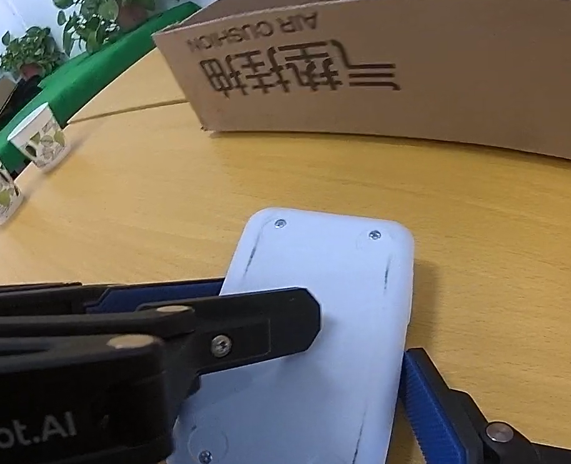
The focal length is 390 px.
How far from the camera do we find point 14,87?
43.83 inches

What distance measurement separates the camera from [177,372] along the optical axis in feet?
0.21

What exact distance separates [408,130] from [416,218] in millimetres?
57

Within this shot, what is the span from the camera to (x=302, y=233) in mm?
134

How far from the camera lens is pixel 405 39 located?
0.489ft

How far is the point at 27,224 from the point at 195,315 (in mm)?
366

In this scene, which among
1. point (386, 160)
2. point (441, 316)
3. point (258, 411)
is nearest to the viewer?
point (258, 411)

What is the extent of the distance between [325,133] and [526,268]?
0.15m

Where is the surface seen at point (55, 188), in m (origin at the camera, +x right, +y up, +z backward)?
(-0.252, 0.051, -0.366)

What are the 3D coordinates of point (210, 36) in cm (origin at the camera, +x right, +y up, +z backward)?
(-4.4, 11.6, -20.3)

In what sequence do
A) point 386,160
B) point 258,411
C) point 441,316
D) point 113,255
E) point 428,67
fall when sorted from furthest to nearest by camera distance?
1. point 113,255
2. point 386,160
3. point 428,67
4. point 441,316
5. point 258,411

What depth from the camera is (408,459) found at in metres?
0.10

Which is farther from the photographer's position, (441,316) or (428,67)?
(428,67)

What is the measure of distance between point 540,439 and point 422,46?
15.9 cm

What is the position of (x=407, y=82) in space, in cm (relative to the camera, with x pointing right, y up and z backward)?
(5.8, 7.2, -16.8)

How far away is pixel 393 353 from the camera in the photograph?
106 millimetres

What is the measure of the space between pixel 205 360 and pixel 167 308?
0.56 inches

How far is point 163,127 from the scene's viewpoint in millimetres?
343

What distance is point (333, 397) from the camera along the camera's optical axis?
0.10 metres

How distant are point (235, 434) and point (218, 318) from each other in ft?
0.14

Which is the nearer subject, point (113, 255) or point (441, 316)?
point (441, 316)

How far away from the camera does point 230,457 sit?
0.323ft

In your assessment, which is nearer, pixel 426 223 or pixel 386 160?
pixel 426 223
